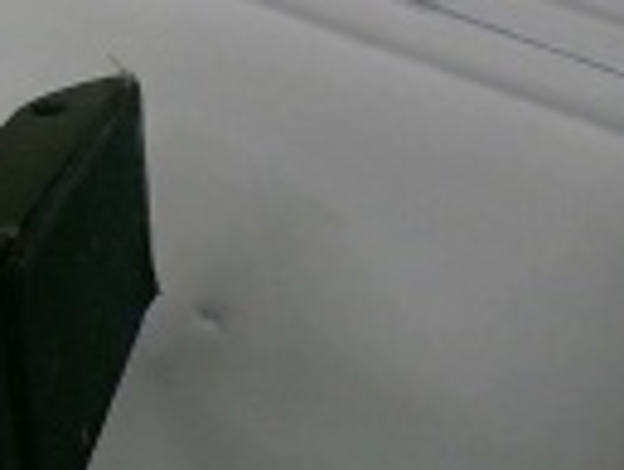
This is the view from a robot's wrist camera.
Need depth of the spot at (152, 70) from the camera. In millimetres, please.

~128mm

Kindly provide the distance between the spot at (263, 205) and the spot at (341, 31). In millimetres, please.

~25mm

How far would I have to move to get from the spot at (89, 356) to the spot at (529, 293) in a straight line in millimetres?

~52mm

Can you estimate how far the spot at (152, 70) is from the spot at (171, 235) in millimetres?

~22mm

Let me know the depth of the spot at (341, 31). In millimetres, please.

~129mm

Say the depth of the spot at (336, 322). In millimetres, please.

~113mm

